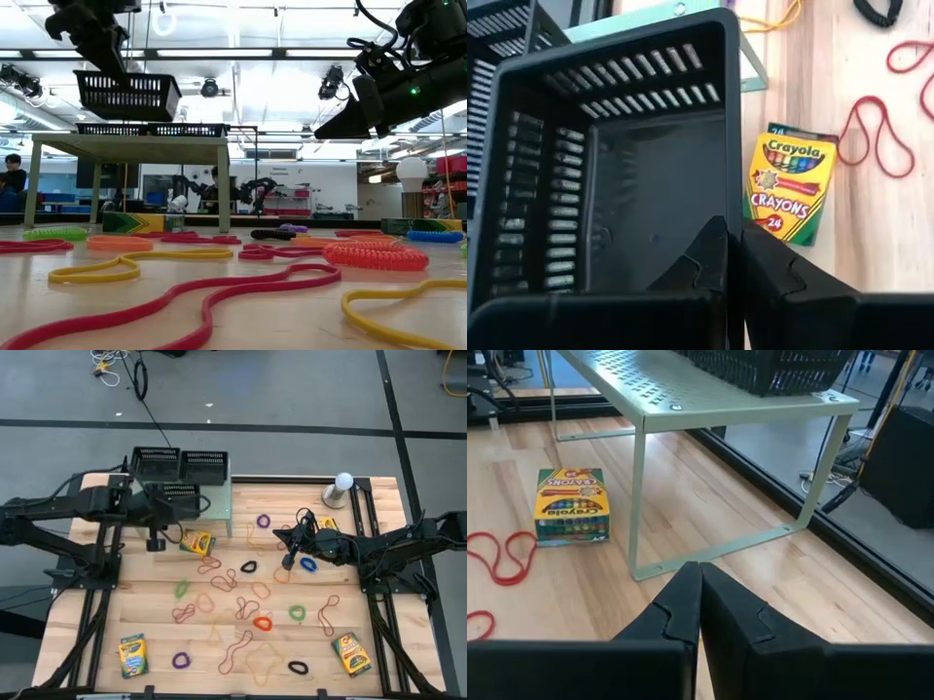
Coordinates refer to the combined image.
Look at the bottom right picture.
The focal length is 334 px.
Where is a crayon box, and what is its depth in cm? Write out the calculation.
Location: (571, 507)
Edges: (535, 508), (608, 506)
Apparent span = sqrt((608 - 535)**2 + (508 - 506)**2) = 73 px
Physical span ~ 7.2 cm
Depth = focal length * physical span / apparent span = 334 * 7.2 / 73 = 32.9 cm
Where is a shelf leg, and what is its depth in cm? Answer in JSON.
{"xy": [638, 495], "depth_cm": 25.5}
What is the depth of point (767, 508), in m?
0.433
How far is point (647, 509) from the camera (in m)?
0.398
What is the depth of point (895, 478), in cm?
204.2
